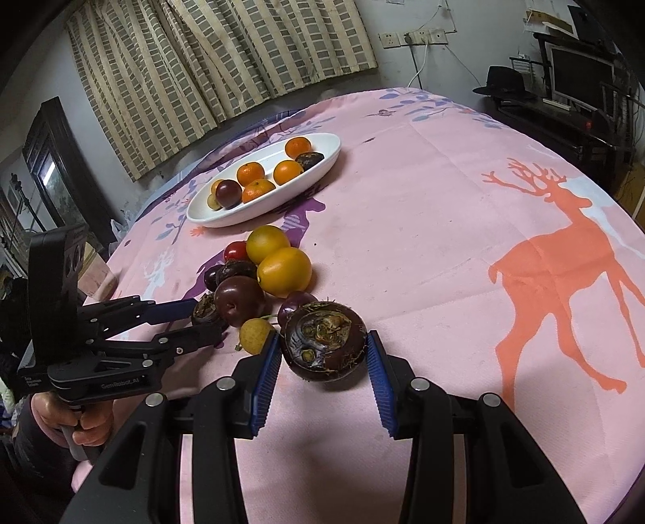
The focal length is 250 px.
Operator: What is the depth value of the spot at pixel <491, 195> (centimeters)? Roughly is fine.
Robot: 18 cm or so.
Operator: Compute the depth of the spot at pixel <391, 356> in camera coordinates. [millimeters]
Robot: 93 mm or so.
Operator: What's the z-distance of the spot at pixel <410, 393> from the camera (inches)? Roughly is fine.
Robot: That's 3 in.
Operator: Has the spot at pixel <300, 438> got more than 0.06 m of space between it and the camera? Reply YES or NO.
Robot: YES
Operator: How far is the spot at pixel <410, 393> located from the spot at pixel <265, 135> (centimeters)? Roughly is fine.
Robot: Somewhere around 71 cm.
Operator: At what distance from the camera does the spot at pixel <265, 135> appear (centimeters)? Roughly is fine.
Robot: Estimated at 60 cm.
